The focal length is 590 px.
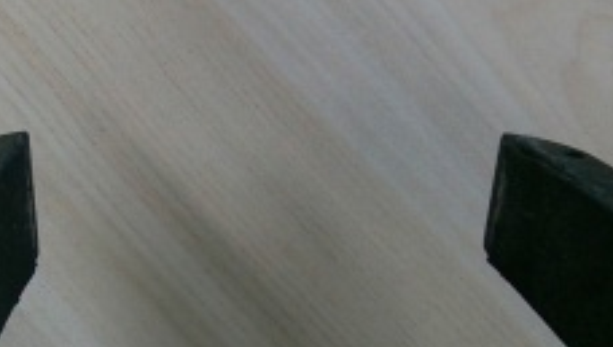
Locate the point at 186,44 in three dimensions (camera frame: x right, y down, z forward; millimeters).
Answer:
(-29, -31, 136)

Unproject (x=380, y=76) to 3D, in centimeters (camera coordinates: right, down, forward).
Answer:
(1.7, -2.4, 14.6)

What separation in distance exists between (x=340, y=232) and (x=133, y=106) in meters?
0.06

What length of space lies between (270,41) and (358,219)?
4.7 cm

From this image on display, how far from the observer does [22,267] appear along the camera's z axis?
8.8 cm

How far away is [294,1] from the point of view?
0.14m

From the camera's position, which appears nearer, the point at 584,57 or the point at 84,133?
the point at 84,133

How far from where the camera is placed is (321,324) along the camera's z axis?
0.14 m

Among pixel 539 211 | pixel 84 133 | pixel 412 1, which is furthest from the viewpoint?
pixel 412 1

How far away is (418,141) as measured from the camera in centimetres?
14.8

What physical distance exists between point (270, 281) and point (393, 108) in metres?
0.05

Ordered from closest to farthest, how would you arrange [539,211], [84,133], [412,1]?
[539,211]
[84,133]
[412,1]

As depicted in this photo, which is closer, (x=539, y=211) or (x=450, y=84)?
(x=539, y=211)

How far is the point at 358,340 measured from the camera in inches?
5.57

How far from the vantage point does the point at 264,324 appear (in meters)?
0.14

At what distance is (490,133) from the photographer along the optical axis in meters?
0.15

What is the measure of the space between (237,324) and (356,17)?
0.08 m

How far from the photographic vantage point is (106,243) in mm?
129

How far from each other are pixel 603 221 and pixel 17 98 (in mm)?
115

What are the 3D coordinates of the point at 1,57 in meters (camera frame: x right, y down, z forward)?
(-0.071, -0.027, 0.125)

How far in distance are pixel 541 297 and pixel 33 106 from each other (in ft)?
0.35

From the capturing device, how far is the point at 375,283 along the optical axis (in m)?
0.14

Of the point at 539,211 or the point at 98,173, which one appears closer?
the point at 539,211
